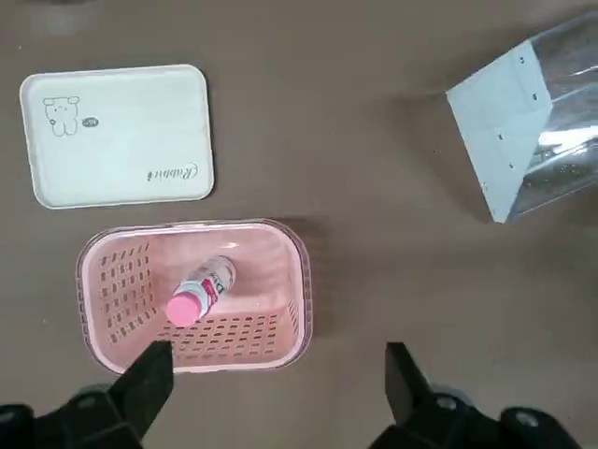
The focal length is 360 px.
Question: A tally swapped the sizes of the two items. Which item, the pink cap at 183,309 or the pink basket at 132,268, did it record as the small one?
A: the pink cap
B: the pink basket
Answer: B: the pink basket

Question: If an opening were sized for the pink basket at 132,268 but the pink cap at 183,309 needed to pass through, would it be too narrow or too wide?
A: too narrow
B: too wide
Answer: B: too wide

